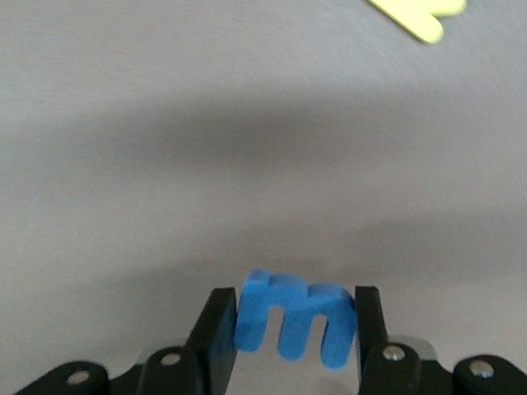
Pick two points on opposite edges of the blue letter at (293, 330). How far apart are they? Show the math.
Real size ≈ 2.6 cm
Opposite edges: (288, 360), (304, 280)
Size in pixels = sqrt((304 - 288)^2 + (360 - 280)^2) = 82 px
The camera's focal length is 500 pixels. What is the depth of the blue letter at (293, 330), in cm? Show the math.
Depth = focal length * real size / size in pixels = 500 * 2.6 / 82 = 15.9 cm
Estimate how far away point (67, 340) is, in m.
0.205
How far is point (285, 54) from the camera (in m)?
0.190
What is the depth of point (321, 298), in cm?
14.6
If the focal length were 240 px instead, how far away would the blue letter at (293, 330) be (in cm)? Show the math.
Depth = focal length * real size / size in pixels = 240 * 2.6 / 82 = 7.6 cm
